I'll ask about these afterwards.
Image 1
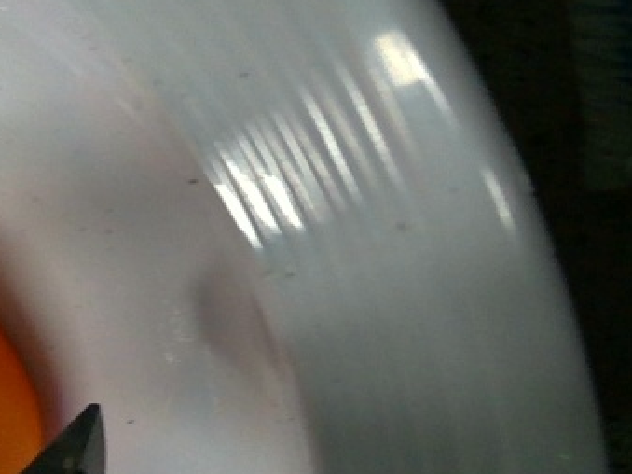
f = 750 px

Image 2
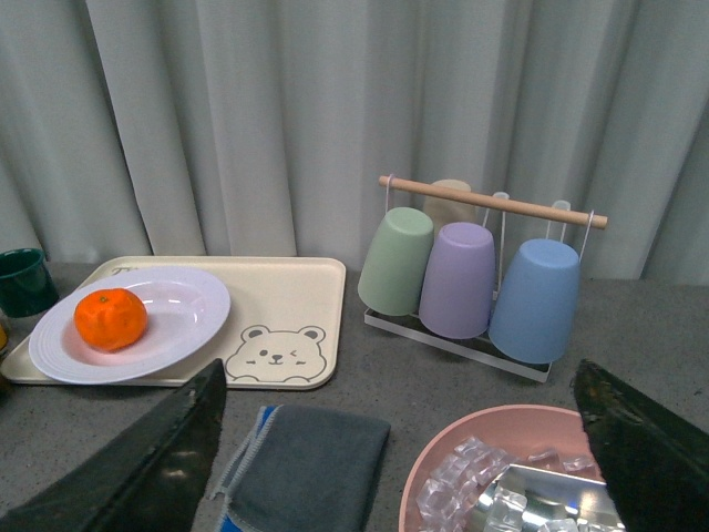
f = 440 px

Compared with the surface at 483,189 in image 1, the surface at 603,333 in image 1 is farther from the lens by 27 mm.
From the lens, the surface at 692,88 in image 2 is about 524 mm away.
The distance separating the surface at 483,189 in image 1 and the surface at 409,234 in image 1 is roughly 8 mm.
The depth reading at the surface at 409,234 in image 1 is 68 mm.
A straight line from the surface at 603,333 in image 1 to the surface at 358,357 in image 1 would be 34 mm long.
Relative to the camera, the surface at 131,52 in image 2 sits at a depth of 521 mm.
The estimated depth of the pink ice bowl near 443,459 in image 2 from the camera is 311 mm.
